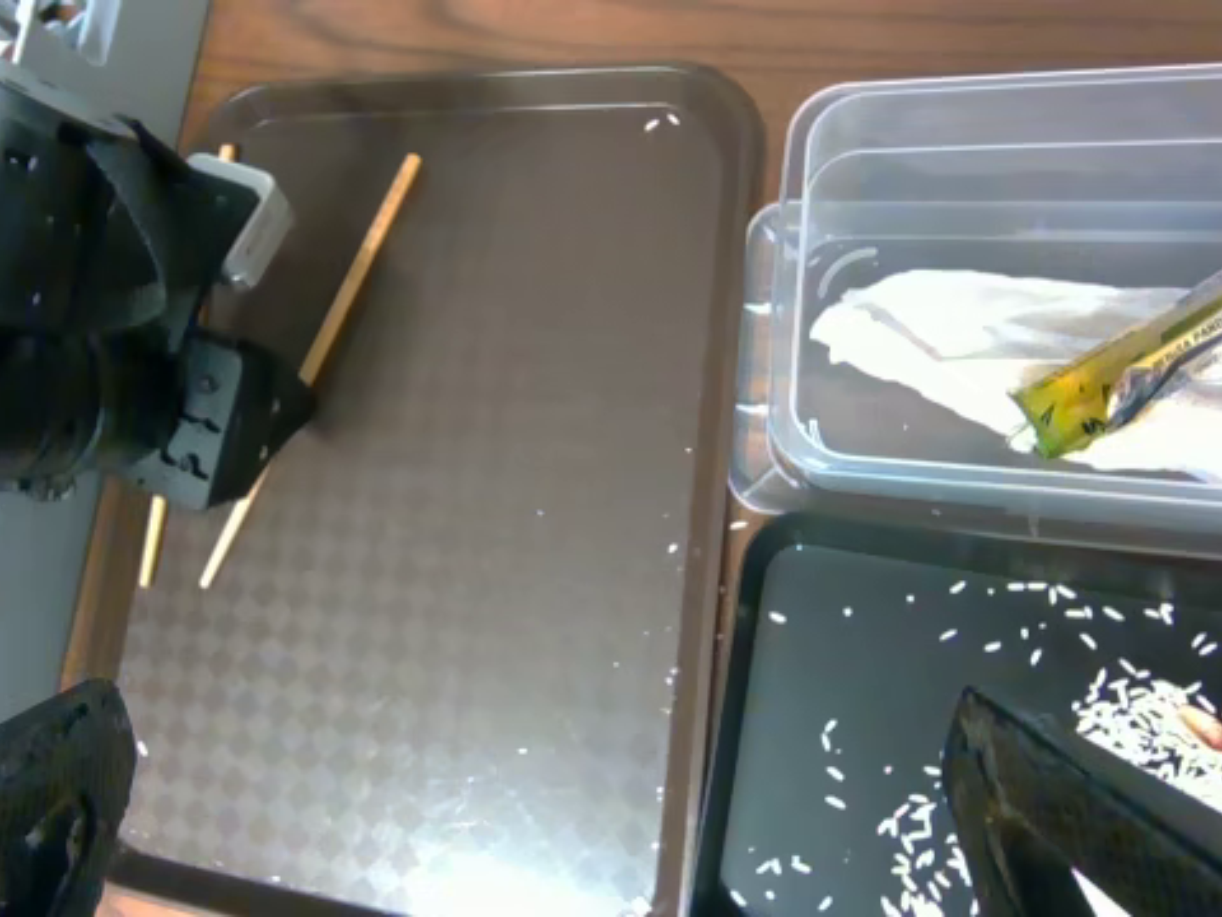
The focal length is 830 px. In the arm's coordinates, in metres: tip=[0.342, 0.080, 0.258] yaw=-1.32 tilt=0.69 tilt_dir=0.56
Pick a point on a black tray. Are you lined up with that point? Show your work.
Black tray: at (866, 671)
Spot straight below the gripper: (687, 676)
Offset right in the picture ~ 0.071 m
Offset up in the picture ~ 0.002 m
Picture right, in the arm's axes = (cos(yaw), sin(yaw)) = (cos(-1.32), sin(-1.32)) = (0.248, -0.969)
Picture up, in the arm's axes = (-sin(yaw), cos(yaw)) = (0.969, 0.248)
Move = offset right * picture right + offset up * picture up = 0.071 * (0.248, -0.969) + 0.002 * (0.969, 0.248) = (0.020, -0.068) m
New position = tip + move = (0.342, 0.080) + (0.020, -0.068) = (0.362, 0.012) m
Length of the move = sqrt(0.020**2 + (-0.068)**2) = 0.071 m
Lined up (within 0.02 m)? 0.071 >= 0.02, so no
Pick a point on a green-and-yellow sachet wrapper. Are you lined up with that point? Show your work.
Green-and-yellow sachet wrapper: at (1085, 398)
Spot straight below the gripper: (687, 676)
Offset right in the picture ~ 0.145 m
Offset up in the picture ~ 0.097 m
Picture right, in the arm's axes = (cos(yaw), sin(yaw)) = (cos(-1.32), sin(-1.32)) = (0.248, -0.969)
Picture up, in the arm's axes = (-sin(yaw), cos(yaw)) = (0.969, 0.248)
Move = offset right * picture right + offset up * picture up = 0.145 * (0.248, -0.969) + 0.097 * (0.969, 0.248) = (0.130, -0.116) m
New position = tip + move = (0.342, 0.080) + (0.130, -0.116) = (0.472, -0.036) m
Length of the move = sqrt(0.130**2 + (-0.116)**2) = 0.174 m
Lined up (within 0.02 m)? 0.174 >= 0.02, so no
